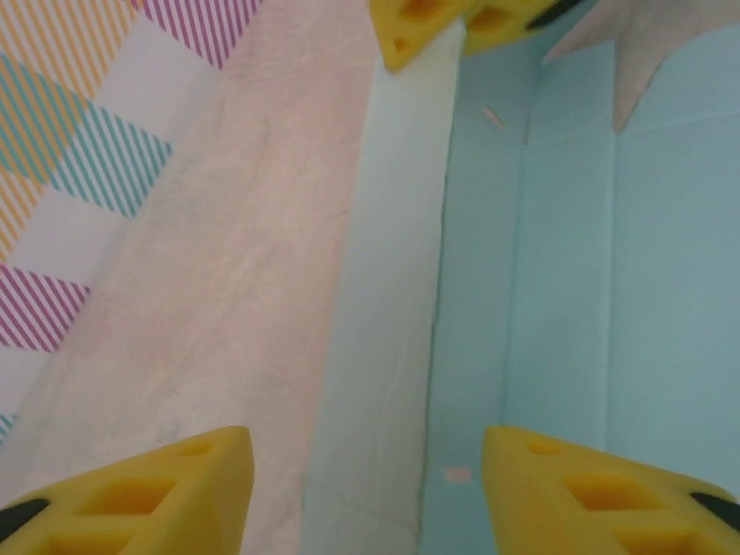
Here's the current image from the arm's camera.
**Question:** Is the spot at (150, 302) nearer the camera than the pale side strip near (387, 324) is? Reply YES or NO.
**Answer:** NO

**Question:** Depth to the spot at (330, 525), please. No need to be exact.
**Answer:** 10 cm

**Question:** What depth does the camera see the spot at (112, 147) at? No need to be exact.
**Answer:** 42 cm

